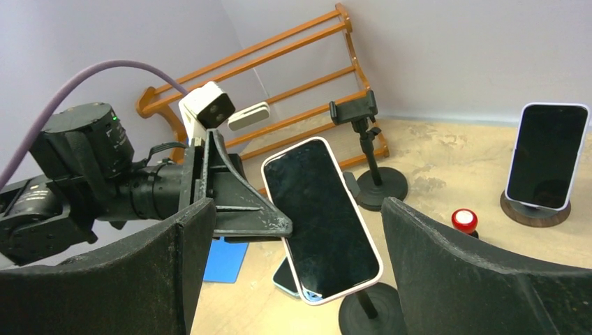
What's the remaining forward stroke to the red-capped knob at x=463, y=216, in centimeters? Roughly is fine. Format: JSON
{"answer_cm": 15}
Looking at this frame, how far are the fingertips from the phone at x=334, y=257, in centimeters? Roughly is fine. Format: JSON
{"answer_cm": 12}
The red-capped knob at x=463, y=216 sits on which side of the fingers, left or right? Format: JSON
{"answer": "right"}
